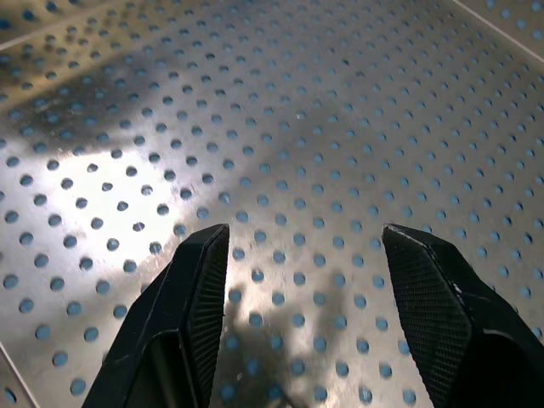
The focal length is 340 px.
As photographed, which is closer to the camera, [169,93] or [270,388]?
[270,388]

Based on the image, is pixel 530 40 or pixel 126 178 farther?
pixel 530 40

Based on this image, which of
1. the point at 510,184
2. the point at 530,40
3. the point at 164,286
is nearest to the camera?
the point at 164,286

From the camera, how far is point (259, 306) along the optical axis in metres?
0.16

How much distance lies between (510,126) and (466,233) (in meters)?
0.10

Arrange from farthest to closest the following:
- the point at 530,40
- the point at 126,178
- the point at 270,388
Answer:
the point at 530,40, the point at 126,178, the point at 270,388

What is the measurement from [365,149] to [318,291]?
0.10 meters

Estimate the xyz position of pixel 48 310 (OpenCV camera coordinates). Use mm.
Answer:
(-96, 46, 145)

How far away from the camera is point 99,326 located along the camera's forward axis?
0.478ft

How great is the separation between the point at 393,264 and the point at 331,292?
7.5 cm

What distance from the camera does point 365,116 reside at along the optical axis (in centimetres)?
21.9

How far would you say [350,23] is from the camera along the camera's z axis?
0.26m

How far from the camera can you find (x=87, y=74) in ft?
0.66

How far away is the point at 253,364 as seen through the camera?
150mm

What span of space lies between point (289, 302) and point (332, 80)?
15.3 cm

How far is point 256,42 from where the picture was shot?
235mm

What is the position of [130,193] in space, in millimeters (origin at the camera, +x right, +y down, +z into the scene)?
(-71, -6, 175)

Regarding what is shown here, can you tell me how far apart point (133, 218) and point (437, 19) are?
28.5cm

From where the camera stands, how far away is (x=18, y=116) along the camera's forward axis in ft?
0.60

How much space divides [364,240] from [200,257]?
127mm

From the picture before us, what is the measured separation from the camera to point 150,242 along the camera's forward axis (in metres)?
0.17

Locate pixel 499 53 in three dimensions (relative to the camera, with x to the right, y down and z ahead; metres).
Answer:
(0.189, -0.123, 0.264)

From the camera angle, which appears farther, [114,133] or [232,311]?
[114,133]
